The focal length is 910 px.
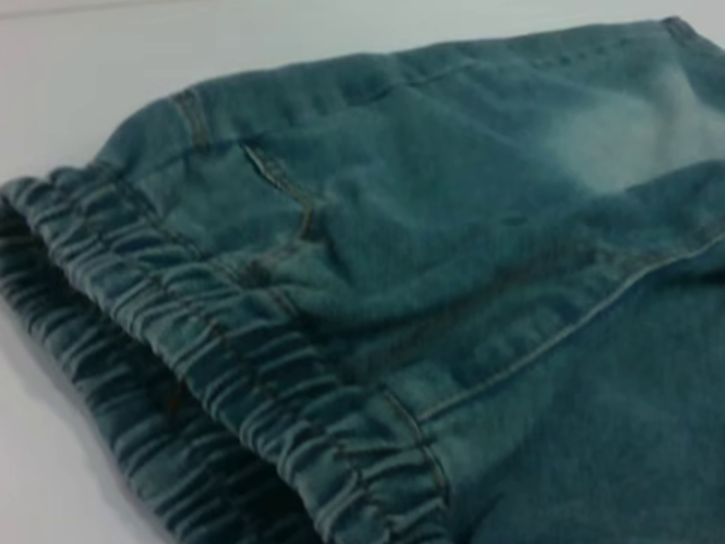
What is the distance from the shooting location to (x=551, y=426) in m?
0.300

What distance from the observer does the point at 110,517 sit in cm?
24.2

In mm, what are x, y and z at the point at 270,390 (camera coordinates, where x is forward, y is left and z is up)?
(273, 28, -36)

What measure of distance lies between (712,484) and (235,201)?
0.650 feet

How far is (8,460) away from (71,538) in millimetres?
31

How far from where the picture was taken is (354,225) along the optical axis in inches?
14.25

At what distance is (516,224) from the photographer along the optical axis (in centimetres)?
38.6

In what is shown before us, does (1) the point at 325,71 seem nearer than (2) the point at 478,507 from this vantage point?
No

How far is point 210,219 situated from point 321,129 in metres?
0.088

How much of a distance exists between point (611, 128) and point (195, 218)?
0.798 feet

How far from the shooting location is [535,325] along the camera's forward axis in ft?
1.091

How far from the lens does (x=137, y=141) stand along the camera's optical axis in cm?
36.4

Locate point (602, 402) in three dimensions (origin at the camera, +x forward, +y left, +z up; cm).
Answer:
(31.4, -8.1, -4.4)

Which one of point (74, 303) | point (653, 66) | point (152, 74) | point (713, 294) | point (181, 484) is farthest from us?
point (653, 66)

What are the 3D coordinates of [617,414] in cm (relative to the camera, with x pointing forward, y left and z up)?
(31.1, -8.6, -4.8)

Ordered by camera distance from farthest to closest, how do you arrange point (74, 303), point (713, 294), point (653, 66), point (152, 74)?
point (653, 66)
point (152, 74)
point (713, 294)
point (74, 303)

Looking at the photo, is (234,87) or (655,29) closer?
(234,87)

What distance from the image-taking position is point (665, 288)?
14.71 inches

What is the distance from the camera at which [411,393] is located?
0.291m

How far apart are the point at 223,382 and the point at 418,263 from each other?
0.352ft

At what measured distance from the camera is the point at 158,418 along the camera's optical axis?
0.884 ft

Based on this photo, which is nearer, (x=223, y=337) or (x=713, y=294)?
(x=223, y=337)

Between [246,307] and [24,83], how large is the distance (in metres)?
0.179
